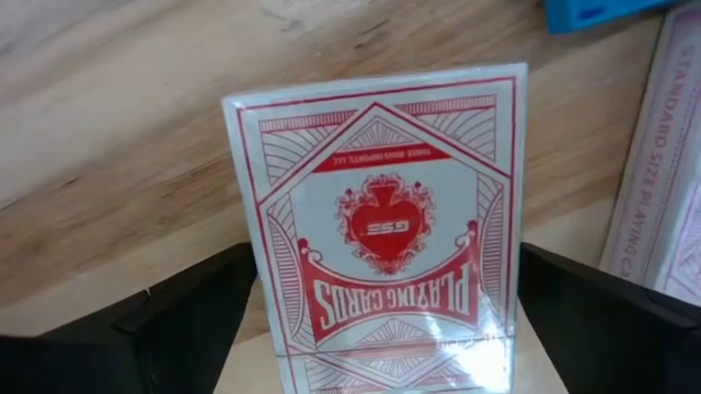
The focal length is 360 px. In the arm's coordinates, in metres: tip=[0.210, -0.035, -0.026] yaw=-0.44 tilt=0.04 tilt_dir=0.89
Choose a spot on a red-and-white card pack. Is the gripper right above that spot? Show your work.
Red-and-white card pack: pixel (378, 235)
Spot straight below the gripper: (385, 262)
Offset right in the image ≈ -0.004 m
Offset up in the image ≈ 0.019 m
Image right, in the arm's axes = (cos(yaw), sin(yaw)) = (cos(-0.44), sin(-0.44)) = (0.905, -0.426)
Image up, in the arm's axes = (-sin(yaw), cos(yaw)) = (0.426, 0.905)
Move = offset right * image right + offset up * image up = -0.004 * (0.905, -0.426) + 0.019 * (0.426, 0.905) = (0.004, 0.019) m
New position = tip + move = (0.210, -0.035) + (0.004, 0.019) = (0.214, -0.016) m
Length of the move = sqrt(0.004^2 + 0.019^2) = 0.019 m
Lined up (within 0.02 m)? 0.019 < 0.02, so yes
